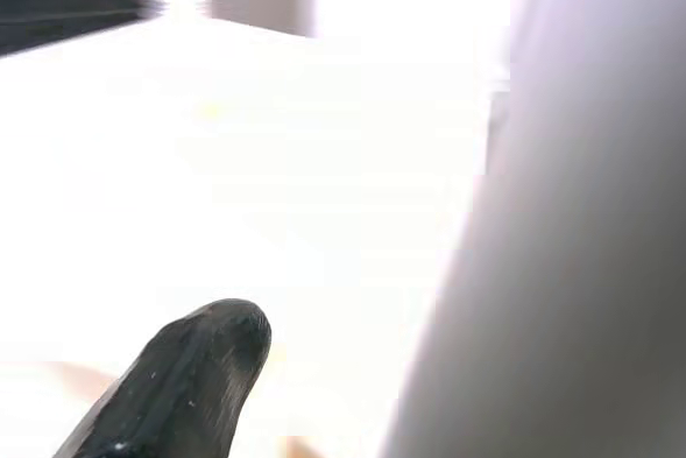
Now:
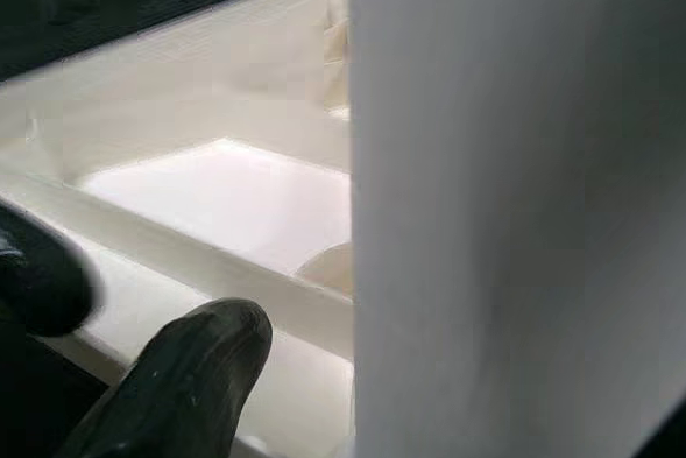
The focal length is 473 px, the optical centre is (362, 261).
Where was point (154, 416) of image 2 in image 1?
on the gripper
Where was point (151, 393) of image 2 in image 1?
on the gripper
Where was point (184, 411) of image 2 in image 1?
on the gripper
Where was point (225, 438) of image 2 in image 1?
on the gripper
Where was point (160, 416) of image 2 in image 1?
on the gripper
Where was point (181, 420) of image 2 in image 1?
on the gripper
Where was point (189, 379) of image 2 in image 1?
on the gripper
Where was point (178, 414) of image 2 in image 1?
on the gripper
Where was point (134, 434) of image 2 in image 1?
on the gripper
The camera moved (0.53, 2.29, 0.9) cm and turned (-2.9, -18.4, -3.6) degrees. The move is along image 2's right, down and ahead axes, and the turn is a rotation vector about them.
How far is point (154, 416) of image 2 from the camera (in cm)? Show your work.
Same point in image 1: it moves with the camera, so can't triangulate
Estimated depth ≈ 5.9 cm
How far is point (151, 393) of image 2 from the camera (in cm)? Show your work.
Same point in image 1: it moves with the camera, so can't triangulate
Estimated depth ≈ 6.1 cm
